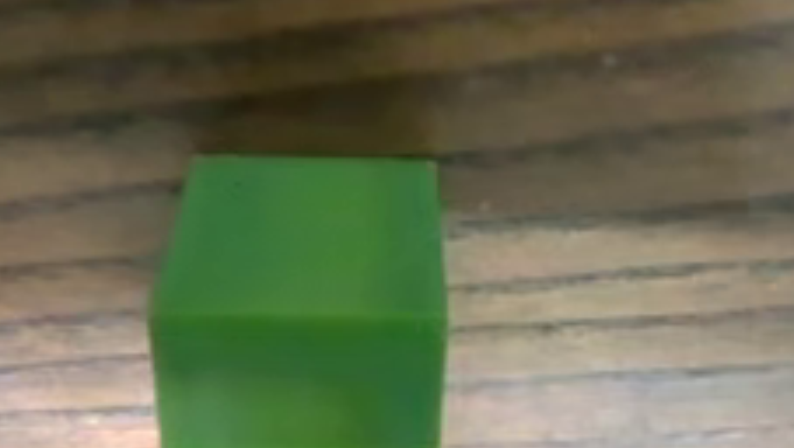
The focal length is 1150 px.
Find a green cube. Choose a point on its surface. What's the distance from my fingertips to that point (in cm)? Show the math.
Where the fingertips would meet: at (355, 410), depth: about 9.9 cm
Green cube: at (299, 320), depth: about 9.5 cm
Forward = object depth - fingertip depth = 9.5 - 9.9 = -0.4 cm
Right of the fingertips: about -0.5 cm
Down from the fingertips: about -0.9 cm
Distance = sqrt(forward^2 + right^2 + down^2) = sqrt((-0.4)^2 + (-0.5)^2 + (-0.9)^2) = 1.1 cm
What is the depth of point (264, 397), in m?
0.098
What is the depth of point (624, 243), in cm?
12.4
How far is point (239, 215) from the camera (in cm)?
11.0
